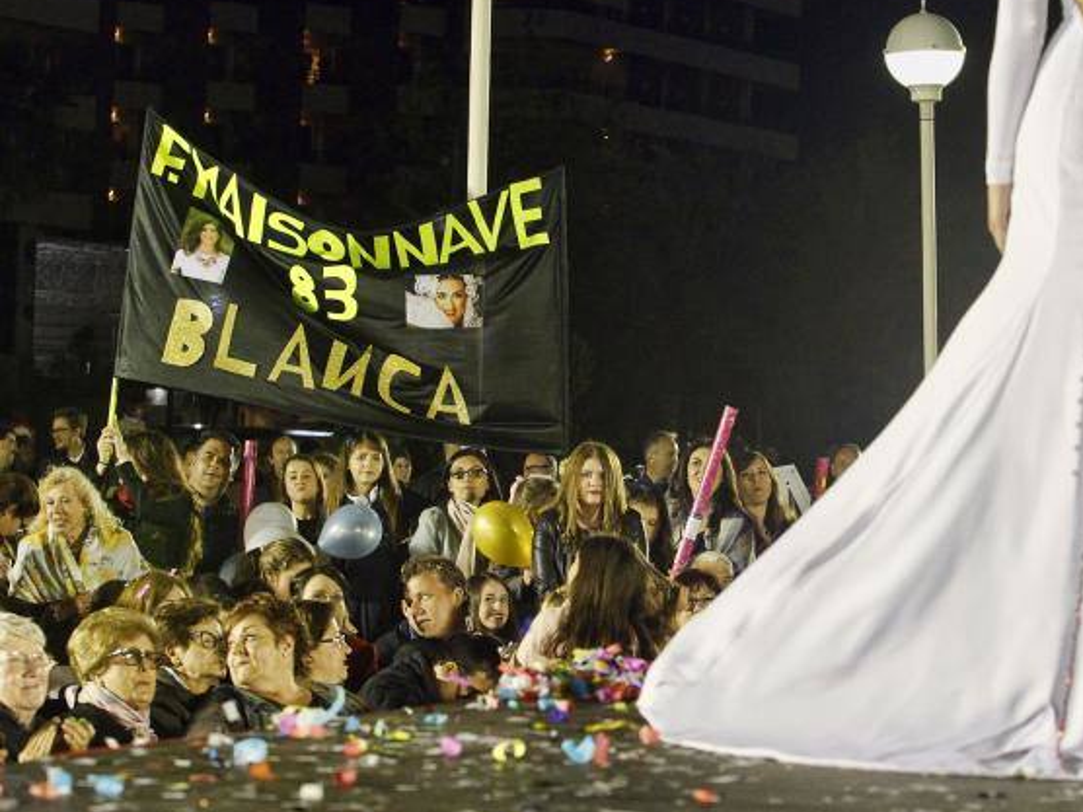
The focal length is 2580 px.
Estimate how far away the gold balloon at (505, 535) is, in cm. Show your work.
Opposite edges: (502, 501), (502, 567)
True size: about 28.4 cm
Apparent size = 567 - 501 = 66 px
Distance = focal length * true size / apparent size = 2580 * 28.4 / 66 = 1110.2 cm
